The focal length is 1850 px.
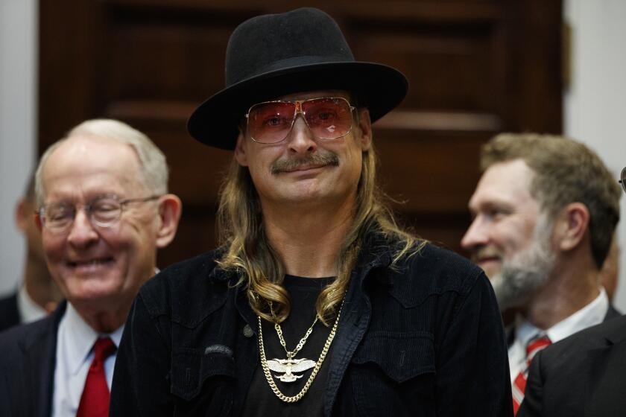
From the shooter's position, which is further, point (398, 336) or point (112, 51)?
point (112, 51)

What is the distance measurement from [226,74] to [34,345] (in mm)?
1349

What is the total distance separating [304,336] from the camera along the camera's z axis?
4.45 meters

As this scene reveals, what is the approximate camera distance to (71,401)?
5570mm

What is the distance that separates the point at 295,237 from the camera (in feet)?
15.4

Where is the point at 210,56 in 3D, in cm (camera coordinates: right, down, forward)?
(-43, -64, 779)

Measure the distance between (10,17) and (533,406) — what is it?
11.9ft

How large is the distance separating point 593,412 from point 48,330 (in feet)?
6.97

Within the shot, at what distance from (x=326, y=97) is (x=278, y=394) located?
79 cm

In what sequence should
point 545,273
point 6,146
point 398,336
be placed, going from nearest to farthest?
point 398,336 → point 545,273 → point 6,146

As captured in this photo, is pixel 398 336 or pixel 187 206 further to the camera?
pixel 187 206

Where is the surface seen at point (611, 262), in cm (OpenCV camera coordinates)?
(115, 21, 716)

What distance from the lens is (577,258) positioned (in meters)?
6.43

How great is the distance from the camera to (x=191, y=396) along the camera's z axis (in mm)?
4375

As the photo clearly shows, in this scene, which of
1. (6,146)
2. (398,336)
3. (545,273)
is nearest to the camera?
(398,336)

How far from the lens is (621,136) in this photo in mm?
8086

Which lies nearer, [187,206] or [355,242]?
[355,242]

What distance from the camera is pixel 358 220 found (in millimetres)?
4777

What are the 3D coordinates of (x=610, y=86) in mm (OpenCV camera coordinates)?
(1301, -532, 8094)

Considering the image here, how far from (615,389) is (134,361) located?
117cm

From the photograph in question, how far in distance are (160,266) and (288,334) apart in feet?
10.9

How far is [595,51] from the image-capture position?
26.6 ft

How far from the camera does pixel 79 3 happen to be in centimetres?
762
